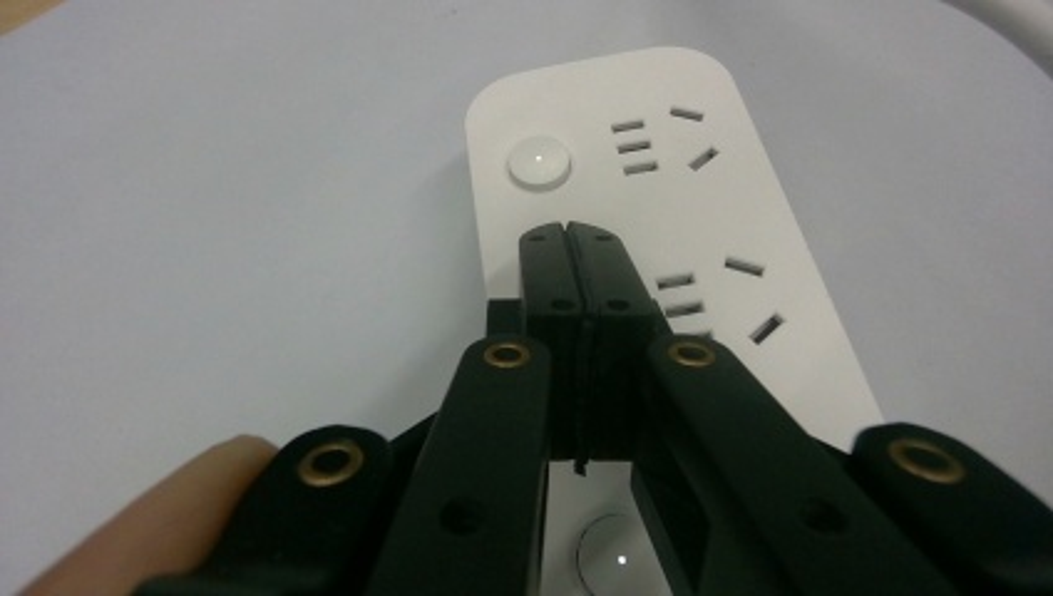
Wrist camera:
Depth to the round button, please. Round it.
approx. 13cm
